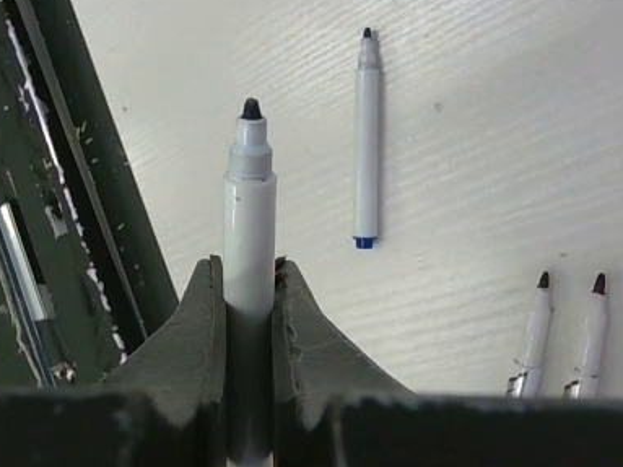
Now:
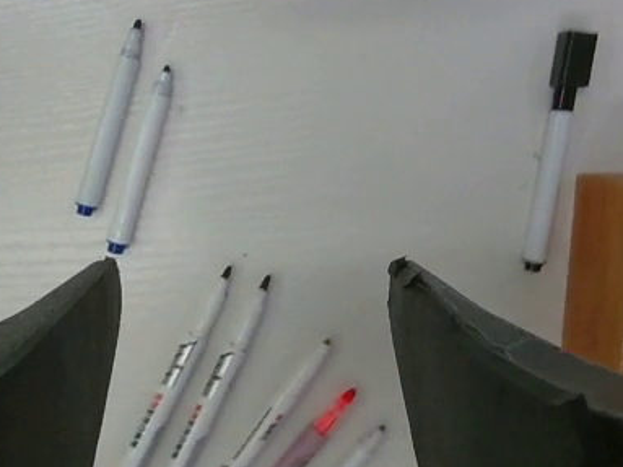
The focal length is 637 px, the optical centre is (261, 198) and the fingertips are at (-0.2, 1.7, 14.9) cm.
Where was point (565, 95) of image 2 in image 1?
out of view
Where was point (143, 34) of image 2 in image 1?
[378, 42]
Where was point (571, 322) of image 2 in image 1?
out of view
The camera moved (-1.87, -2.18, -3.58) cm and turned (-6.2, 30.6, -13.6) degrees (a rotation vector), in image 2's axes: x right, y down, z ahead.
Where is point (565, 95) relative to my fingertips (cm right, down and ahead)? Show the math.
Same point in image 1: out of view, so can't triangulate
Depth by eye ≈ 26.5 cm
Right of the camera = (x − centre x) × depth / focal length = (565 − 261) × 26.5 / 637 = 12.6 cm
Down from the camera = (y − centre y) × depth / focal length = (95 − 198) × 26.5 / 637 = -4.3 cm
From the fingertips = (right, down, depth) − fingertips = (12.6, -4.3, 26.5) − (-0.2, 1.7, 14.9) = (12.8, -6.0, 11.6) cm
Between the fingers? no
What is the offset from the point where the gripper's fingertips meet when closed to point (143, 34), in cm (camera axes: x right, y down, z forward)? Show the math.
Same point in image 1: (378, 42)
Lens distortion: small
Without the rotation = (378, 42) rotated by (6.2, -30.6, 13.6) degrees = (74, -49)
Disparity in y = -49 − 34 = -83 px
Pixels from centre = -49 − 198 = -247 px
Depth = (focal length × move down − pixels from centre × move ahead) / disparity = (637 × (-2.18) − (-247) × (-3.58)) / (-83) = (-1388.66 − 884.26) / (-83) = -2272.92 / (-83) = 27.4 cm
Right of the camera = (x − centre x) × depth / focal length = (143 − 261) × 27.4 / 637 = -5.1 cm
Down from the camera = (y − centre y) × depth / focal length = (34 − 198) × 27.4 / 637 = -7.1 cm
From the fingertips = (right, down, depth) − fingertips = (-5.1, -7.1, 27.4) − (-0.2, 1.7, 14.9) = (-4.9, -8.8, 12.5) cm
Between the fingers? no
